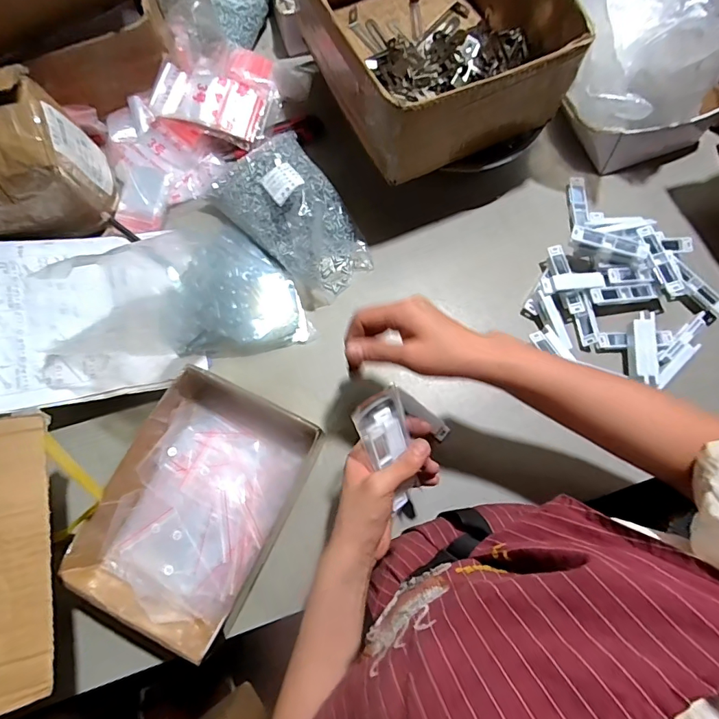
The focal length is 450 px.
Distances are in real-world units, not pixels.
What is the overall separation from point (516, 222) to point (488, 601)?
528 millimetres

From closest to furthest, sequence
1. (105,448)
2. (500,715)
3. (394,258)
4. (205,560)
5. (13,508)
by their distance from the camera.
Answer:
(500,715) < (13,508) < (205,560) < (105,448) < (394,258)

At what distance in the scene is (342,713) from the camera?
0.906 feet

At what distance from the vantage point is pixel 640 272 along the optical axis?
576mm

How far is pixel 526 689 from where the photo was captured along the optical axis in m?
0.209

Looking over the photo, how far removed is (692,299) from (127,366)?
2.363ft

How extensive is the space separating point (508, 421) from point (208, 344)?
388 millimetres

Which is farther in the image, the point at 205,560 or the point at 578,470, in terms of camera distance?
the point at 578,470

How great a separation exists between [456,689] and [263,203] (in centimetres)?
53.2

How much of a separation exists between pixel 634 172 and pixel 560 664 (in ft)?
2.188

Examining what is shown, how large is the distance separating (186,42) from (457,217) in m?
0.475

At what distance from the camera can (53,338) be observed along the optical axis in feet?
1.749

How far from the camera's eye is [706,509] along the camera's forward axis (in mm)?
304

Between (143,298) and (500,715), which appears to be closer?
(500,715)

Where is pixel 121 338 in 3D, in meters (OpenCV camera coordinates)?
(-0.293, -0.026, 0.553)

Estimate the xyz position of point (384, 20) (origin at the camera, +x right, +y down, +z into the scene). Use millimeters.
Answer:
(35, -471, 624)

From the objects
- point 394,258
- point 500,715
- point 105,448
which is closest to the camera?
point 500,715

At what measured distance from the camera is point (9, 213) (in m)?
0.524

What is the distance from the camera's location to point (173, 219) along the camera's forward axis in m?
0.625

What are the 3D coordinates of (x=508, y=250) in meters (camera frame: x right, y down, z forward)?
(0.207, -0.153, 0.627)

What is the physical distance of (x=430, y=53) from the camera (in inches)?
22.58

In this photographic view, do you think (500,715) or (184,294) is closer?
(500,715)

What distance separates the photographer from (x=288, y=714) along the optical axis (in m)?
0.364
